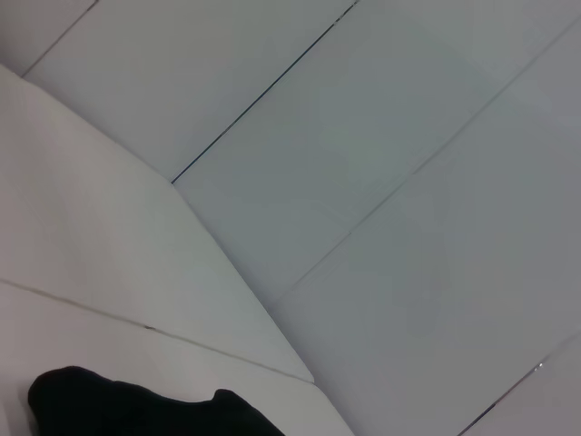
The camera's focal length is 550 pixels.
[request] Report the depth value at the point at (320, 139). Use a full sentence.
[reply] The camera is separated from the point at (320, 139) by 103.9 cm.
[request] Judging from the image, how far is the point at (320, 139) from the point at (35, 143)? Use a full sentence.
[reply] Measured in 3D, the distance from the point at (320, 139) to the point at (35, 143) is 51.8 cm.
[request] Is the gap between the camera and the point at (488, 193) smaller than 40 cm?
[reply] no
